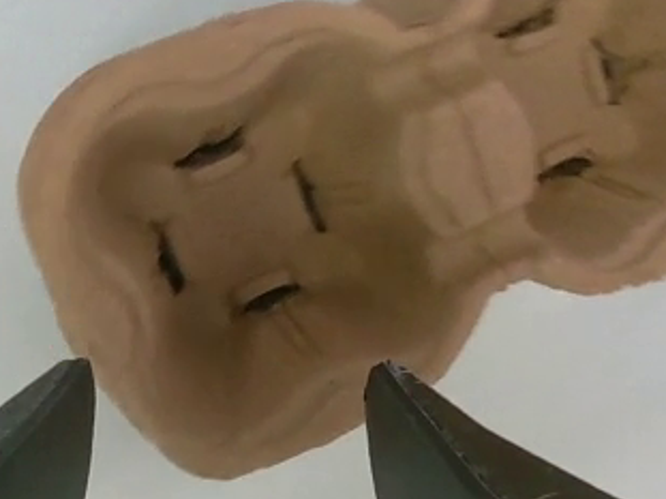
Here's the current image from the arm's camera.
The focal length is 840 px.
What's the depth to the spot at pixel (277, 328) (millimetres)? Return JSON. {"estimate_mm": 225}
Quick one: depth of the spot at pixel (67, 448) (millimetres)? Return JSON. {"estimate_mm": 124}
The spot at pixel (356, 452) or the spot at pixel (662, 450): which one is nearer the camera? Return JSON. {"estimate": "spot at pixel (356, 452)"}
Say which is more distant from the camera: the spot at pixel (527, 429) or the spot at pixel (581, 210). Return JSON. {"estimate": "spot at pixel (527, 429)"}
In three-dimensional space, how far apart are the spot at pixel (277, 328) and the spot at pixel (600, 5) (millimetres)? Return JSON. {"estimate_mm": 134}
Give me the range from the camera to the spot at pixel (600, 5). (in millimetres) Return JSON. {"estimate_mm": 255}
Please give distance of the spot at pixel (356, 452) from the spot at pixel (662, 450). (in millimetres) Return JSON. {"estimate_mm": 153}
